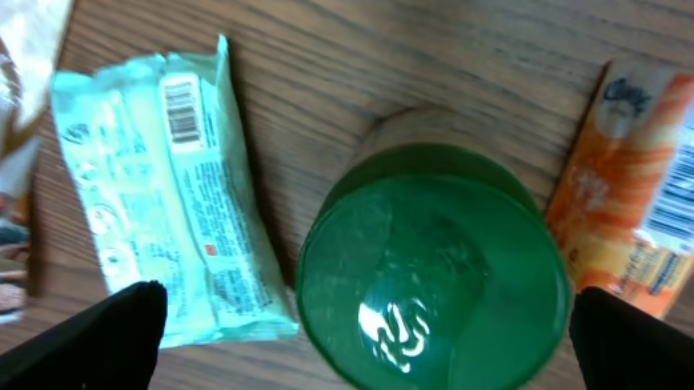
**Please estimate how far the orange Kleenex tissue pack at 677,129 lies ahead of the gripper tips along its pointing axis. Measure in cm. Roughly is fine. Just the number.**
4

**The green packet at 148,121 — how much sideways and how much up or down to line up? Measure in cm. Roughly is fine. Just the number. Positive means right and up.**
-9, 1

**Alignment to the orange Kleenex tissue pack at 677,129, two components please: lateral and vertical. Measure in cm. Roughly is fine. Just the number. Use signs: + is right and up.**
8, 3

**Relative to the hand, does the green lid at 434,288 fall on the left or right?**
right

